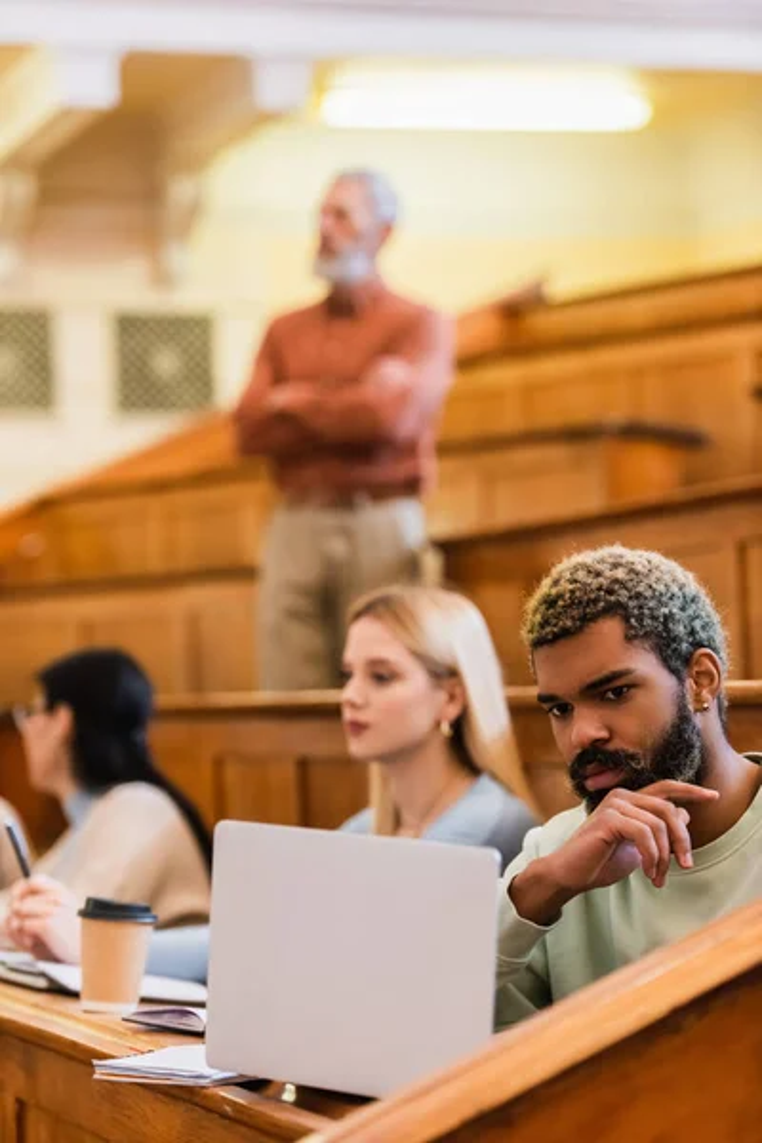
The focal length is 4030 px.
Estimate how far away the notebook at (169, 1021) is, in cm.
418.2
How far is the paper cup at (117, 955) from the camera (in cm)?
434.4
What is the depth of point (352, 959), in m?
3.764
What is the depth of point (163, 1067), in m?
3.929
